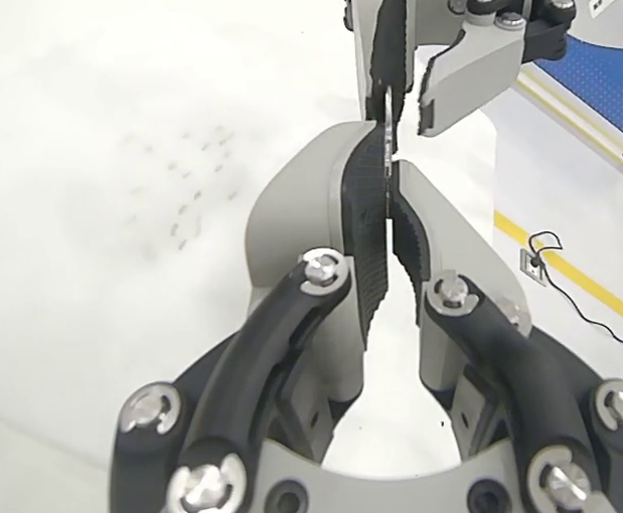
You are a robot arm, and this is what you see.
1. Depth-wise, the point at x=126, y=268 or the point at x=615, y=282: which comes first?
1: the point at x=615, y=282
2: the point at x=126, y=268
2
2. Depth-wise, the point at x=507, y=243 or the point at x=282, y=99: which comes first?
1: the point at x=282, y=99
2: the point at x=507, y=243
1
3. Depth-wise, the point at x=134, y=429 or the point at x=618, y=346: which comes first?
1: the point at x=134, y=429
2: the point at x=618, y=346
1
